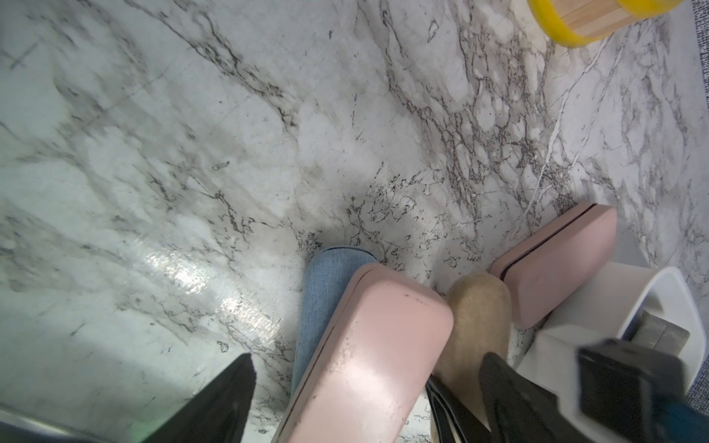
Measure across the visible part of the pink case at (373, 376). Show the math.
Real size ≈ 6.6 cm
Edge pixels: (317, 348), (416, 398)
Apparent size = √((416 − 317)² + (398 − 348)²) = 111 px
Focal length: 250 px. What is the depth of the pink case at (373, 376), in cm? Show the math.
Depth = focal length × real size ÷ apparent size = 250 × 6.6 ÷ 111 = 14.9 cm
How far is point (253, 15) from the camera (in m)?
0.152
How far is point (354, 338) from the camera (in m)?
0.132
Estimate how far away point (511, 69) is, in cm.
22.8
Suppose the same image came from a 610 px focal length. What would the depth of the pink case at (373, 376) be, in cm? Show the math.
Depth = focal length × real size ÷ apparent size = 610 × 6.6 ÷ 111 = 36.3 cm
